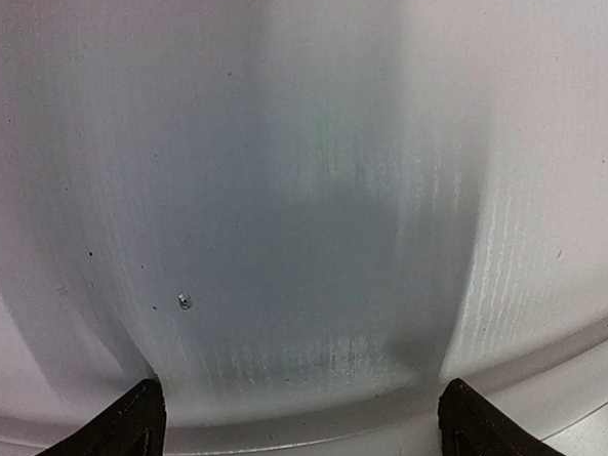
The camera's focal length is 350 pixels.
- Roughly how far is the point at (173, 257) from the point at (58, 122) in the actual scene?
- 4.2 cm.
- Checking: how far is the point at (515, 120) from my camera right now?
- 7.1 cm.
- How far away does the point at (58, 122) sit from the point where this was shot?
- 6.3 cm.
